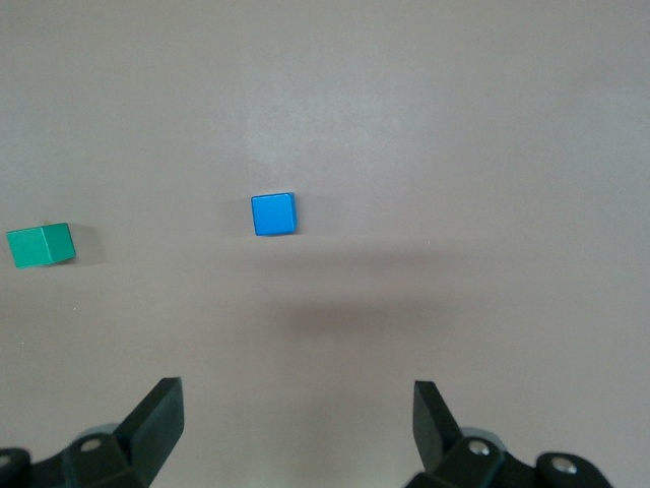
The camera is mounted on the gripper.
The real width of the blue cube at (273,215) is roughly 53 mm.
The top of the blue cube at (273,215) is 45 mm above the tabletop.
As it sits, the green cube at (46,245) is 49 mm tall.
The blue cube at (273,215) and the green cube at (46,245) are 300 mm apart.
